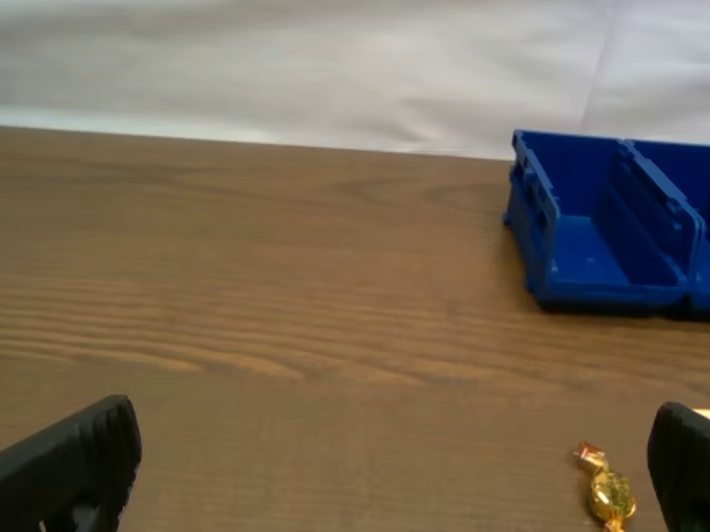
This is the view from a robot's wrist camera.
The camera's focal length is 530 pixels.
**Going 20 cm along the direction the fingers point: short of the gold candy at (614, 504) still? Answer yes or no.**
No

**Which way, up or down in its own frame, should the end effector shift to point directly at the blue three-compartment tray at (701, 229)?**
down

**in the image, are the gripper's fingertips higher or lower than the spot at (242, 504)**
Higher

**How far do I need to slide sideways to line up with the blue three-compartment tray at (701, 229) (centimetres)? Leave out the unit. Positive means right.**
19.4

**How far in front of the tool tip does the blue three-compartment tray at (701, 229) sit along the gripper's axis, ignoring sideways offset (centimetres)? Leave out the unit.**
25.7

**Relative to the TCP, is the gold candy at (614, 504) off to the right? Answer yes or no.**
Yes

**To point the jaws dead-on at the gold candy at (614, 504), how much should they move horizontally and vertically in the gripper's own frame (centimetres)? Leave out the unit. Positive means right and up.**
10.4, -15.1

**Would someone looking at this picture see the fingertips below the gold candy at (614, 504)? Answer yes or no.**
No

